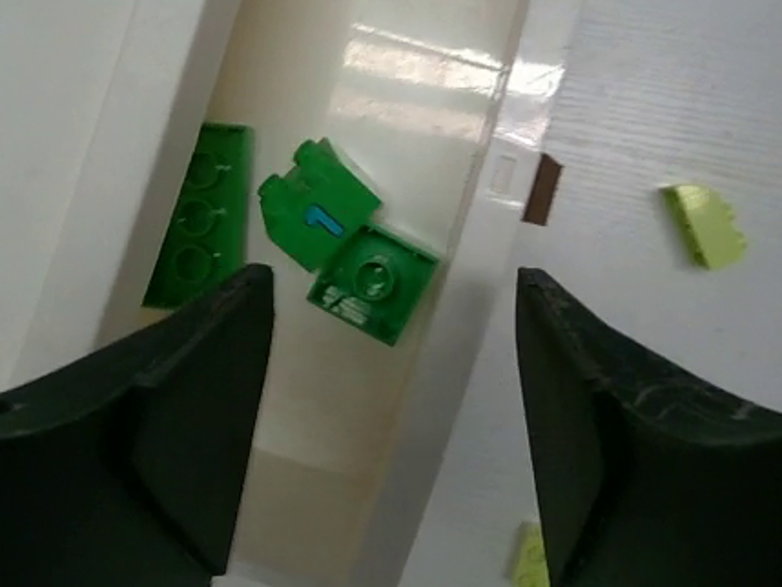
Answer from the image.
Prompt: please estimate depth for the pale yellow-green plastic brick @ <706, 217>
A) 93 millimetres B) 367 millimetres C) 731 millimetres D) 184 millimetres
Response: B

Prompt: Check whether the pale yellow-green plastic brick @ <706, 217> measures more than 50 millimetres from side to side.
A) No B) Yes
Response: A

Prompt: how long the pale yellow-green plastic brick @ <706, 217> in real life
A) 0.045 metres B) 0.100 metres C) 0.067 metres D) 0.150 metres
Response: A

